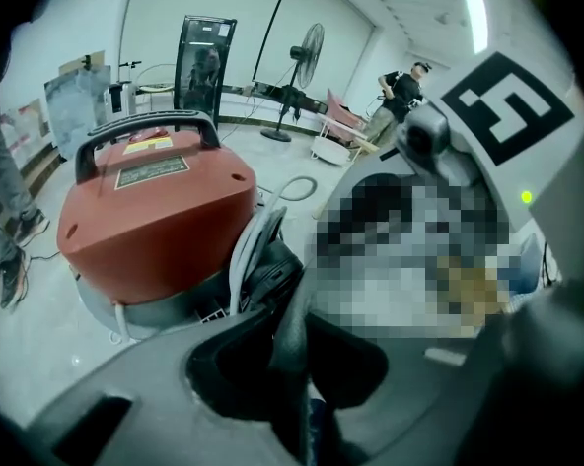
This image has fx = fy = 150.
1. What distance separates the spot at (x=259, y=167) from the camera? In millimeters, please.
Approx. 1054 millimeters
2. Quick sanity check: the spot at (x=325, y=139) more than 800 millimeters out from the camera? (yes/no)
Yes
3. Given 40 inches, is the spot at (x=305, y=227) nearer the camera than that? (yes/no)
Yes
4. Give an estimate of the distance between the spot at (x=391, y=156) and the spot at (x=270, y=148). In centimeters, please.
Approx. 154.8 centimeters
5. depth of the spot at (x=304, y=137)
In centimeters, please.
Approx. 214.4 centimeters
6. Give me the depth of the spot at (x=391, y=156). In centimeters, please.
Approx. 10.4 centimeters
